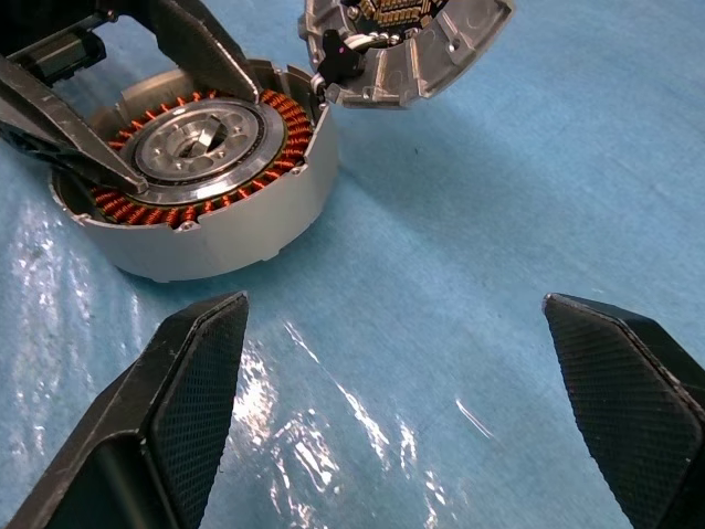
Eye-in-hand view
housing pixel: (221, 249)
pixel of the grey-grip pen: Not in frame
